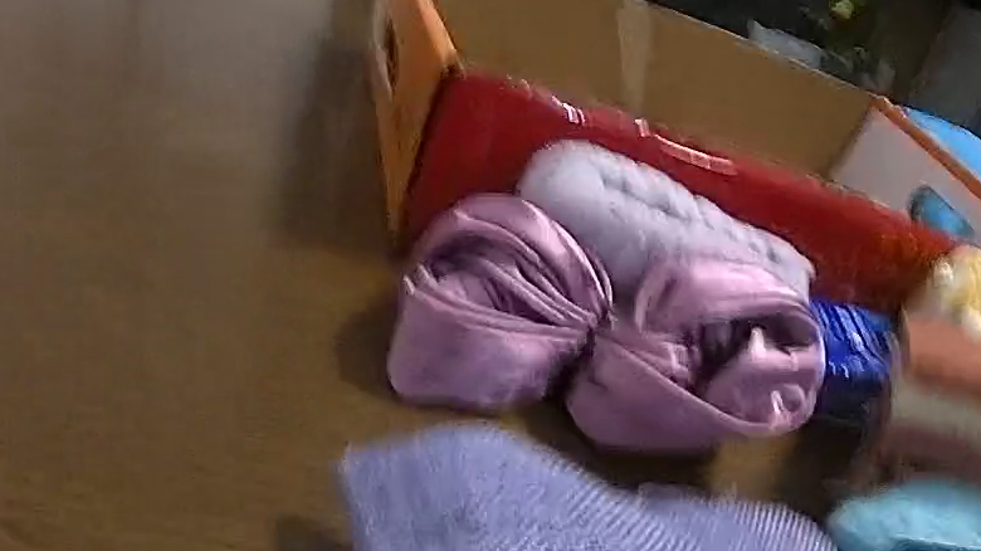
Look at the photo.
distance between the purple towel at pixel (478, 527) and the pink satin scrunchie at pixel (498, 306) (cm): 10.0
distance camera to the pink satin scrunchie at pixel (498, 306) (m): 0.263
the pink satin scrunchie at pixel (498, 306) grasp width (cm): 5.2
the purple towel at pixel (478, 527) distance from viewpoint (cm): 17.5
